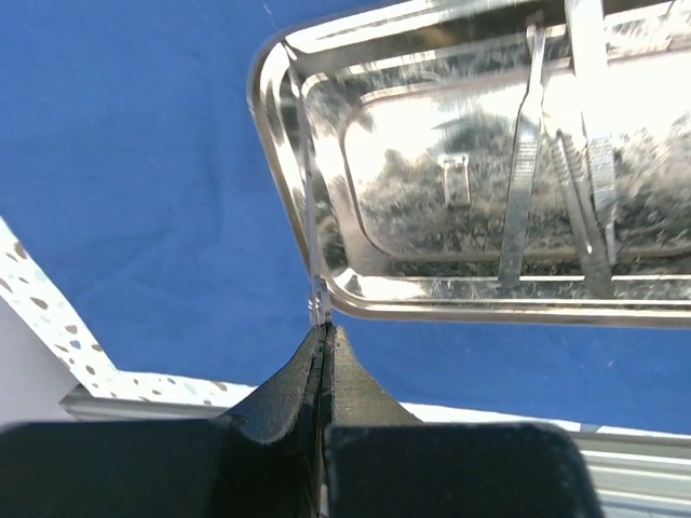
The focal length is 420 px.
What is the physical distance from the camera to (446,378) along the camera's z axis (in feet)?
0.952

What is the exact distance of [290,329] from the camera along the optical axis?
31.2 cm

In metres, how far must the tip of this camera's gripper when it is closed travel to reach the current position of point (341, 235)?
0.110

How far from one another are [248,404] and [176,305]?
0.951ft

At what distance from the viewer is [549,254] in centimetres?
21.4

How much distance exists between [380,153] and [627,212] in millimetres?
118

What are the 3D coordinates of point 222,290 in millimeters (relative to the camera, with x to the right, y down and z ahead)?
(-97, 21, 314)

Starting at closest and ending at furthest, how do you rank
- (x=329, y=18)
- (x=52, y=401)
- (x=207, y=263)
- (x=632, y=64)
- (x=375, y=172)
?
(x=632, y=64) < (x=329, y=18) < (x=375, y=172) < (x=207, y=263) < (x=52, y=401)

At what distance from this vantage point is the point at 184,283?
12.78 inches

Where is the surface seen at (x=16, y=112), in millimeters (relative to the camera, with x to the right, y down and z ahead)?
(-226, -101, 280)

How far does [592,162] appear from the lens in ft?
0.598

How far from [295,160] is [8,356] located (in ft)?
1.542

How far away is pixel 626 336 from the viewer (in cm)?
22.7

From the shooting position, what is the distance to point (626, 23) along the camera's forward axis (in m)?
0.153

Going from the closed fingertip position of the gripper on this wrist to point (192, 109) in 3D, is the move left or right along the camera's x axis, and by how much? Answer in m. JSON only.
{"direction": "left", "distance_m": 0.080}

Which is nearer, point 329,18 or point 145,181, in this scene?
point 329,18

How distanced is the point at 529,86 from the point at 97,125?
0.252 meters

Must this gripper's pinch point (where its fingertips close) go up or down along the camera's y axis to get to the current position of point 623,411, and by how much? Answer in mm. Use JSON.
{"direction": "down", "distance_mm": 67}

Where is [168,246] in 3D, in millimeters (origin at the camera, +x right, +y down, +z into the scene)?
(-134, -12, 306)

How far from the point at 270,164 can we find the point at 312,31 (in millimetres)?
73

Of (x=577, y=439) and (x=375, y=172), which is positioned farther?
(x=577, y=439)

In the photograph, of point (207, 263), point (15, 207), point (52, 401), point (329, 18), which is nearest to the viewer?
point (329, 18)

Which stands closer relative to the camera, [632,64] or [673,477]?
[632,64]

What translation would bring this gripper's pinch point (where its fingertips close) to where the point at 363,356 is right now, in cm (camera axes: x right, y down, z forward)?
(1.6, 4.3, 15.5)

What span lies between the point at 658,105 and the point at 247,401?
18.5 cm

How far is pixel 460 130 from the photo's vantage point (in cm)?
19.3

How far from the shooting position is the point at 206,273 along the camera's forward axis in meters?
0.309
